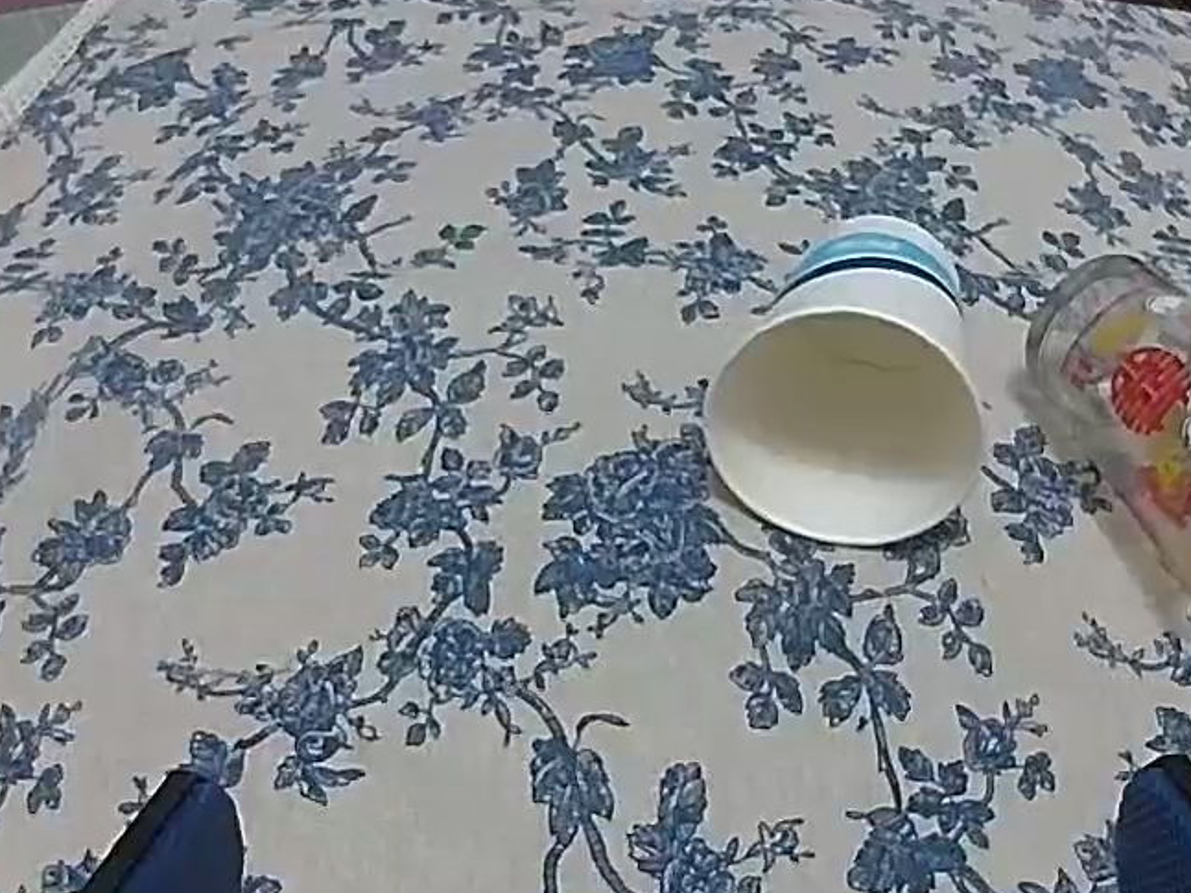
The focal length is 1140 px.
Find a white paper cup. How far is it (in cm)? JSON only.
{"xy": [843, 417], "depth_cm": 28.8}
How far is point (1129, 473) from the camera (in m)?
0.294
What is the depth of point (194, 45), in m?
0.536
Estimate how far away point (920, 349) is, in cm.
26.8
